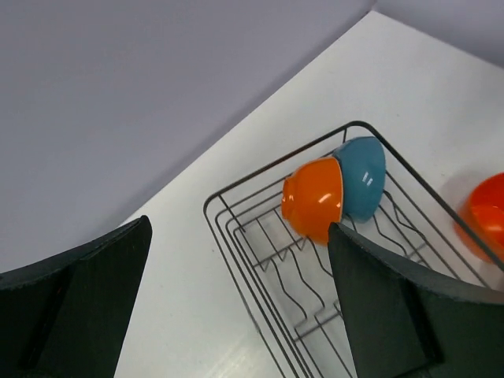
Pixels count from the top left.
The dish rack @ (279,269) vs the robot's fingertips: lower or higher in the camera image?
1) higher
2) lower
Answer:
2) lower
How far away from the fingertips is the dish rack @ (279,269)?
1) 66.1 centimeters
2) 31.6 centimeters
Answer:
2) 31.6 centimeters
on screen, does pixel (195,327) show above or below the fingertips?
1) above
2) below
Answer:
2) below
